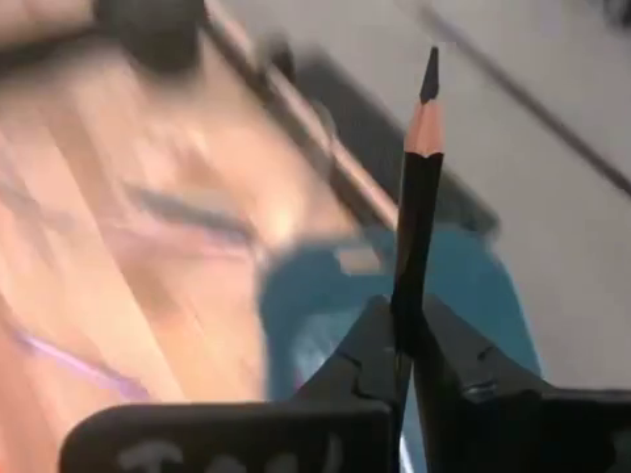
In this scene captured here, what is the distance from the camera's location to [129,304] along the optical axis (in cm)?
41.1

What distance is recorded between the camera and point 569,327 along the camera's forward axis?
1.293 metres

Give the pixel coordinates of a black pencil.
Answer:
(414, 217)

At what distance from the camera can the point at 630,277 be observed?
4.557ft

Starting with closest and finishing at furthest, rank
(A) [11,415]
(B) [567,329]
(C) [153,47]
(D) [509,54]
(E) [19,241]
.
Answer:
1. (A) [11,415]
2. (E) [19,241]
3. (C) [153,47]
4. (B) [567,329]
5. (D) [509,54]

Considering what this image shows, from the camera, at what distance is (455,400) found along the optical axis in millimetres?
59

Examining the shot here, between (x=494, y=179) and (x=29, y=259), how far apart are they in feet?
5.054

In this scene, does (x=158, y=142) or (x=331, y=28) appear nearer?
(x=158, y=142)

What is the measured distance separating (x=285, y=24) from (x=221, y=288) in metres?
1.948

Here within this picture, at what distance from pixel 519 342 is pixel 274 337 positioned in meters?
0.183

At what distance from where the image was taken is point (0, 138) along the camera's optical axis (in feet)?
1.656

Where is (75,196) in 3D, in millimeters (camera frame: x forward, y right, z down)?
(470, -251, -42)

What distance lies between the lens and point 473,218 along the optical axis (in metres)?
0.803

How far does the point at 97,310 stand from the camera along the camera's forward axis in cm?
40.7

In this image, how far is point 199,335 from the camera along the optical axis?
39.8 cm

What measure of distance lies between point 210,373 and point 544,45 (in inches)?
92.87

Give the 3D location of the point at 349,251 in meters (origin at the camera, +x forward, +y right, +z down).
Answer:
(0.327, 0.026, 0.012)

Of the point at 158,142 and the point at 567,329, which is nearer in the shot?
the point at 158,142
